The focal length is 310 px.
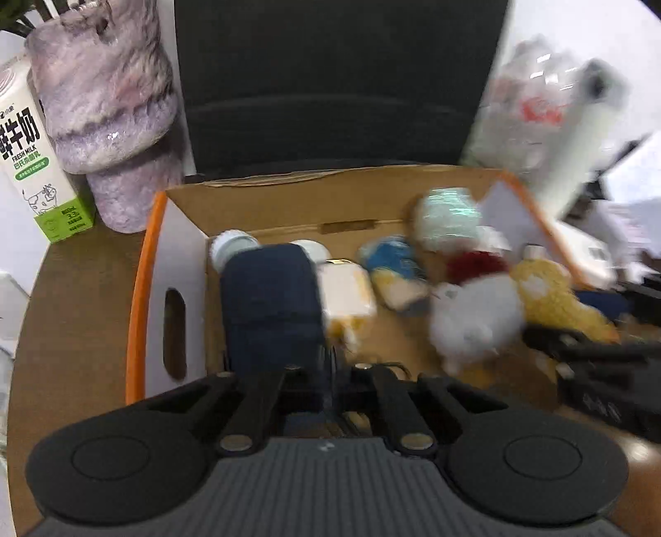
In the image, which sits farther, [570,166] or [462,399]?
[570,166]

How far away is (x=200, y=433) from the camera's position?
6.3cm

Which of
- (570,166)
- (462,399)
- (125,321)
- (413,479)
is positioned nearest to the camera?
(413,479)

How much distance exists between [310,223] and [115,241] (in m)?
0.214

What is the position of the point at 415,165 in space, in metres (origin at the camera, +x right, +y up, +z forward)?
(0.079, 0.100, 0.257)

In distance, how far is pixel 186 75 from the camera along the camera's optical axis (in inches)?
6.81

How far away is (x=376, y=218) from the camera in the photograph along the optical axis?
0.299 m

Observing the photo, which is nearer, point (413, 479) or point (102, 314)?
point (413, 479)

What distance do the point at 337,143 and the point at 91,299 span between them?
0.897 ft

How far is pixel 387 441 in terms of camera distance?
61mm

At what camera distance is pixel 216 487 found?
44 millimetres

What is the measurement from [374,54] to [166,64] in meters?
0.176

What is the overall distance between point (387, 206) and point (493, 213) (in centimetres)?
11.7

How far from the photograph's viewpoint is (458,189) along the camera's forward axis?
263 mm

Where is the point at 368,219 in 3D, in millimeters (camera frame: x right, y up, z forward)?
(40, 57, 298)

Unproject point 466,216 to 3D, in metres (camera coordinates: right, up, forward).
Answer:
(0.125, 0.055, 0.256)

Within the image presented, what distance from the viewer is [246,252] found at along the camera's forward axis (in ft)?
0.766

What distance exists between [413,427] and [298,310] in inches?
5.80

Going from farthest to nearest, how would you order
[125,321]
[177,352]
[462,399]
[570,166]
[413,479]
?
[570,166]
[125,321]
[177,352]
[462,399]
[413,479]

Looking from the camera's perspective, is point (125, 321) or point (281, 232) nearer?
point (125, 321)

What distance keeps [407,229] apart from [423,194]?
3.9cm

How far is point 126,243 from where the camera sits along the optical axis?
27.4cm

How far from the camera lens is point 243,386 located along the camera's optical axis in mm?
88
